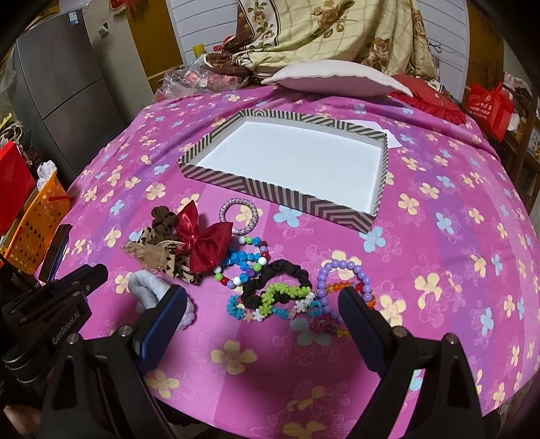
Relative to the camera, the striped tray near (314, 201) sits at a depth of 24.3cm.
With the tan bow near (152, 255) set to zero depth, the brown scrunchie near (165, 223) sits at 4.3cm.
The real-world distance between the tan bow near (152, 255) and the brown scrunchie near (165, 223) is approximately 5.8cm.
